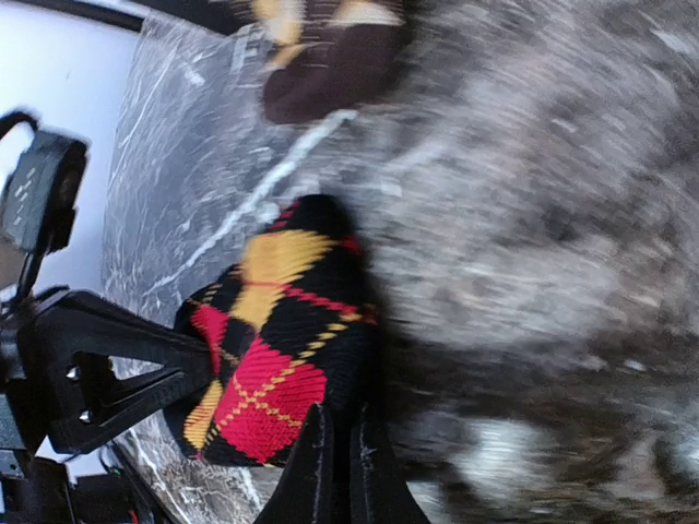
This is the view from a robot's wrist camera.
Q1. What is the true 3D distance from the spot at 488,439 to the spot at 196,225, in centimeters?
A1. 19

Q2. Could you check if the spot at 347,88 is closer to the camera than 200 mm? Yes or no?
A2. yes

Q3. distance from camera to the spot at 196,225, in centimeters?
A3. 21

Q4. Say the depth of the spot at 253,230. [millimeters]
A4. 157

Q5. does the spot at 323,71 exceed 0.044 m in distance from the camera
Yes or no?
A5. yes

